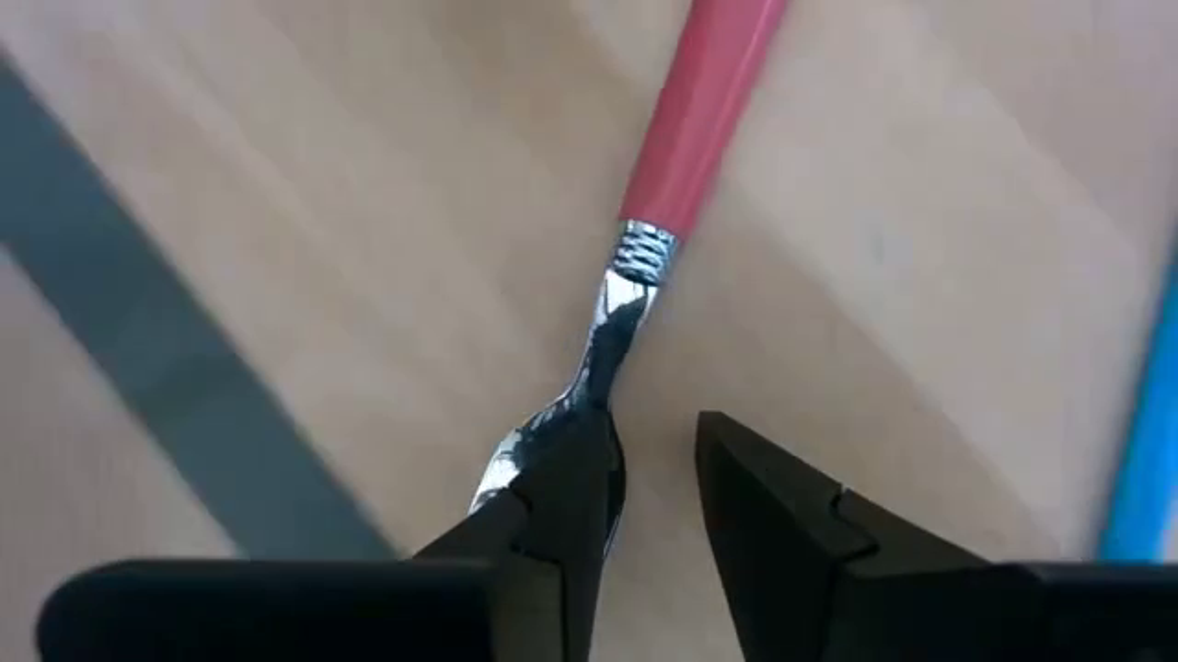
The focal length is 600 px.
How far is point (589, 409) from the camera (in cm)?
9.5
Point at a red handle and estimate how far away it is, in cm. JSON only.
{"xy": [692, 113], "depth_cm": 8.1}
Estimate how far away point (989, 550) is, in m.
0.090
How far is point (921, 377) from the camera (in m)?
0.091
